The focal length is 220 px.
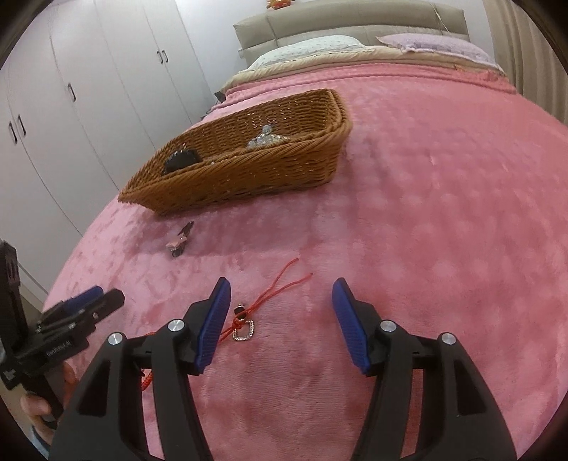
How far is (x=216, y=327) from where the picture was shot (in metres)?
0.088

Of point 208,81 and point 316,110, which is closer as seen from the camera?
point 316,110

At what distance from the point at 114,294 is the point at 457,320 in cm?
25.8

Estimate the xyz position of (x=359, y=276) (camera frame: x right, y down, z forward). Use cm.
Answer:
(4.8, 2.8, 12.9)

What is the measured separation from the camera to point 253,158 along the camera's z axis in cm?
15.7

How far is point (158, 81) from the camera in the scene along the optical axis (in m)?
1.140

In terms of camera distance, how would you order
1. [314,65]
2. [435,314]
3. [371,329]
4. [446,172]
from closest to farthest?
[371,329] < [435,314] < [446,172] < [314,65]

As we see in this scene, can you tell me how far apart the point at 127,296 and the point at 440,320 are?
0.843 feet

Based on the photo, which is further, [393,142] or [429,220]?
[393,142]

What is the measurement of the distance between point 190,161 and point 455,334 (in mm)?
309

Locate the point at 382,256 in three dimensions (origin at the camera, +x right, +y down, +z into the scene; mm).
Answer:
(66, 17, 134)

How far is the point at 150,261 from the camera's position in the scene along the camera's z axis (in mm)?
200

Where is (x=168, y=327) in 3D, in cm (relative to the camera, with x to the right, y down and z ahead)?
(-4.5, 3.8, 7.1)

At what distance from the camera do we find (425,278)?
112 mm

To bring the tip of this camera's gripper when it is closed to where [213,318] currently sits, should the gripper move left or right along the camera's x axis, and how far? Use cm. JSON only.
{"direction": "left", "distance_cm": 3.2}

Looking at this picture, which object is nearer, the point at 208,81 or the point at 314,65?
the point at 314,65

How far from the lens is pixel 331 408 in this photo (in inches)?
3.13

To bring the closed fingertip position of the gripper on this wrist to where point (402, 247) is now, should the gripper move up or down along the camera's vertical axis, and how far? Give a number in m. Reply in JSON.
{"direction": "up", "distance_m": 0.025}

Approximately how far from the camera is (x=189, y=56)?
4.501ft

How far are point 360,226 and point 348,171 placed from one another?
80 mm

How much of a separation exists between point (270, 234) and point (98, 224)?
421 mm

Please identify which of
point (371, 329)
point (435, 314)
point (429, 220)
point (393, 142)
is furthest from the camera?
point (393, 142)

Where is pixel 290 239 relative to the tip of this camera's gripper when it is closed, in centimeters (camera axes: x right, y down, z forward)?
(0.5, -3.0, 3.9)

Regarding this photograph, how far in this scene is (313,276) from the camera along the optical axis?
140 mm

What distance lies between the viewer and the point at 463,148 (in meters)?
0.192

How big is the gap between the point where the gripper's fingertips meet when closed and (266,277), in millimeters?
24

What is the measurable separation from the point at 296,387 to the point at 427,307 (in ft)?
0.278
